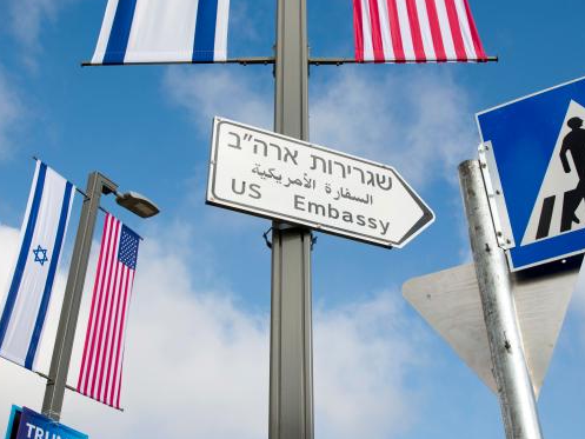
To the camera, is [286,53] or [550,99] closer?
[550,99]

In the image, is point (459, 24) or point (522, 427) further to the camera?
point (459, 24)

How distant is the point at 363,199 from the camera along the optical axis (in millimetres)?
3776

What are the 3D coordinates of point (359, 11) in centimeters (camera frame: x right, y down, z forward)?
(50, -156, 542)

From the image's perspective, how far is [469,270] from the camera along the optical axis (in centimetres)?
225

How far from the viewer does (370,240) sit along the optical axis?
3.66m

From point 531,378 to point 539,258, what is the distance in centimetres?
39

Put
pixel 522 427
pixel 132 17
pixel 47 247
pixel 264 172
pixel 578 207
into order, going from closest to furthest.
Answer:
pixel 522 427 < pixel 578 207 < pixel 264 172 < pixel 132 17 < pixel 47 247

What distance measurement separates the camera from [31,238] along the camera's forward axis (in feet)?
30.3

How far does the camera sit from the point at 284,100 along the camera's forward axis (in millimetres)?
4256

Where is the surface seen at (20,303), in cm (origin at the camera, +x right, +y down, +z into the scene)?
(-325, 99, 886)

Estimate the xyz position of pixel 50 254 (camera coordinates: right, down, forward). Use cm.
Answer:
(-309, 44, 941)

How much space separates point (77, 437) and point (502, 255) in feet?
18.8

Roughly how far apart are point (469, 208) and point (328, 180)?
1.57m

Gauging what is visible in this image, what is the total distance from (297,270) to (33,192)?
679 cm

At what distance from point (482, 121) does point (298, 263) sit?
1.26 m

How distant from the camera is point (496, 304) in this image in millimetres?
2055

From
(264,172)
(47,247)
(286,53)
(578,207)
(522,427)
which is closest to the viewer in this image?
(522,427)

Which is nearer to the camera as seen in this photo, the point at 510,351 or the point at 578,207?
the point at 510,351

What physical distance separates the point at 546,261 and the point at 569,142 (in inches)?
23.4

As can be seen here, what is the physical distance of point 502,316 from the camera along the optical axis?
6.65 feet

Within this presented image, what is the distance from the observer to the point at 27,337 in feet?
29.1

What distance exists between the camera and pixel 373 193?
3819 millimetres
